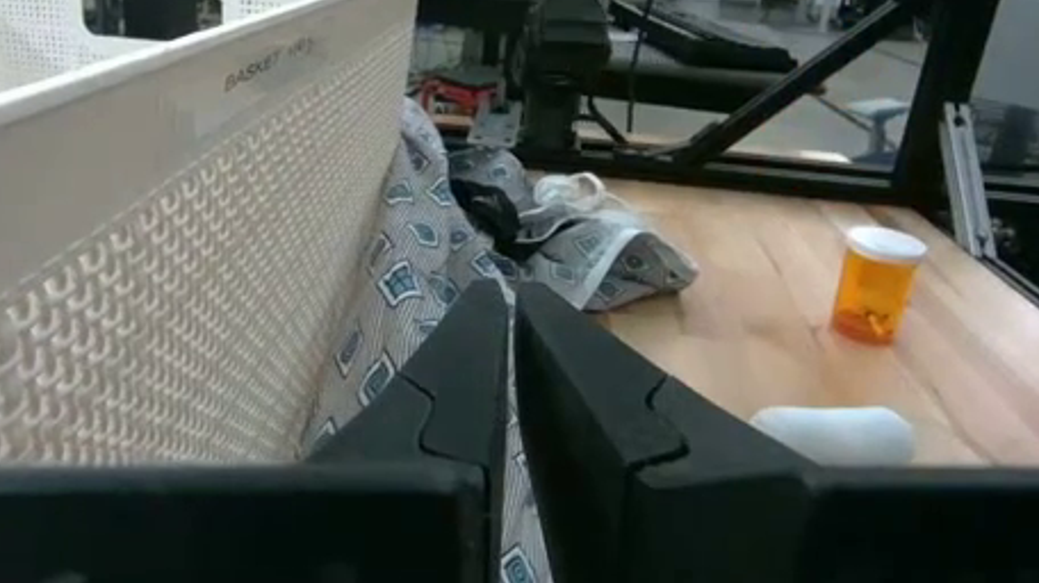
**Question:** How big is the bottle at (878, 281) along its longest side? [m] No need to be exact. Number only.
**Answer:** 0.08

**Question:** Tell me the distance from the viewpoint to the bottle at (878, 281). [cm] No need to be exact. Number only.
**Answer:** 47

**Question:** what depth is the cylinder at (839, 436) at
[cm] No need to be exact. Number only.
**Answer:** 35

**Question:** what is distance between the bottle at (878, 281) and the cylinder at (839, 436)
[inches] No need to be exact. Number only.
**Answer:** 7

